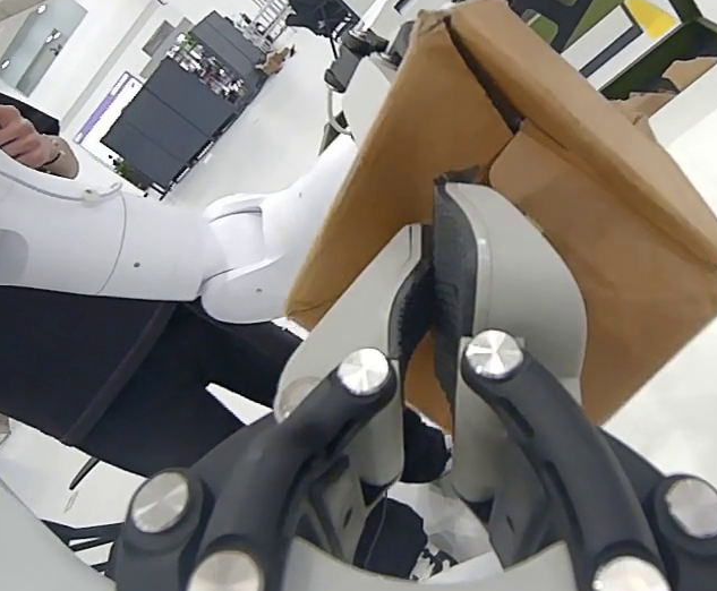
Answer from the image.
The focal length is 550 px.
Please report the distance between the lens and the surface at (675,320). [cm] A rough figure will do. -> 11
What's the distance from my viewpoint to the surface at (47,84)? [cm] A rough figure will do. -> 585
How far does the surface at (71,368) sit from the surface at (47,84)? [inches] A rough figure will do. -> 245
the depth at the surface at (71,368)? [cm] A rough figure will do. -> 81
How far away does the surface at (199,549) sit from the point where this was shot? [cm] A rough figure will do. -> 7
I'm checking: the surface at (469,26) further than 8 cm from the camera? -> Yes.
